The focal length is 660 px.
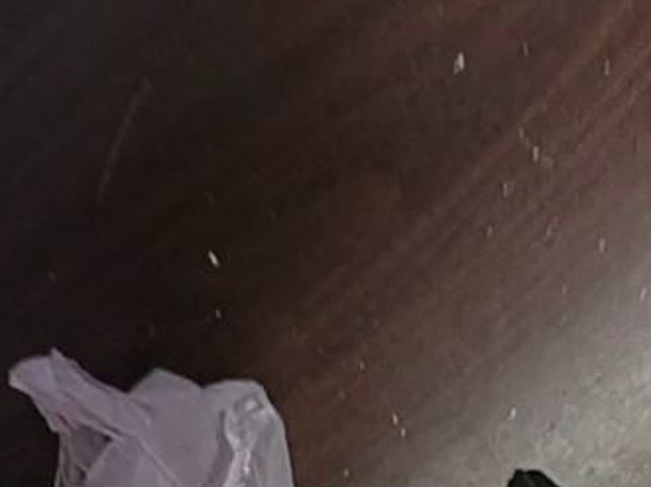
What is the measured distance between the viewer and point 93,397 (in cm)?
17.8

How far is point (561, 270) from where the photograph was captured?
241 millimetres

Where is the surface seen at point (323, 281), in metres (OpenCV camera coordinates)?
(-0.001, 0.014, 0.250)

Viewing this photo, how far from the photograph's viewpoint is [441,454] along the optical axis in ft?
0.81

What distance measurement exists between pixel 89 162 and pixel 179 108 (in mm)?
45

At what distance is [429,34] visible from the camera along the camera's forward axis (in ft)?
0.81

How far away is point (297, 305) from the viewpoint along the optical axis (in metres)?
0.25

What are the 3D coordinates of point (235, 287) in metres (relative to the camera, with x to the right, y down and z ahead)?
(-0.035, 0.017, 0.254)

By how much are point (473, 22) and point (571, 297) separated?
11.2cm

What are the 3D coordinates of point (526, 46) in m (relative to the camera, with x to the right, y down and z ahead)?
(0.080, -0.075, 0.243)

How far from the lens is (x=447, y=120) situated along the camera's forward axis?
0.25m

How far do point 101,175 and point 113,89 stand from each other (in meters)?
0.04

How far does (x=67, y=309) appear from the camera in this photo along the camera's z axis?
26.1 centimetres

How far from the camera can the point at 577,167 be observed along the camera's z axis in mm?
241

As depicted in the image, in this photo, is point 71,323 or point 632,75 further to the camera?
point 71,323

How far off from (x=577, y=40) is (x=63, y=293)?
23.3 cm

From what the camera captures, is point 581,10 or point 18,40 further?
point 18,40

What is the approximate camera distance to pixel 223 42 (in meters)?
0.26

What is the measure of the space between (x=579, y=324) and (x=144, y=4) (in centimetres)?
21.8

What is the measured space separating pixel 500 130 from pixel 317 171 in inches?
2.83

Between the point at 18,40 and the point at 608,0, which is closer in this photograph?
the point at 608,0
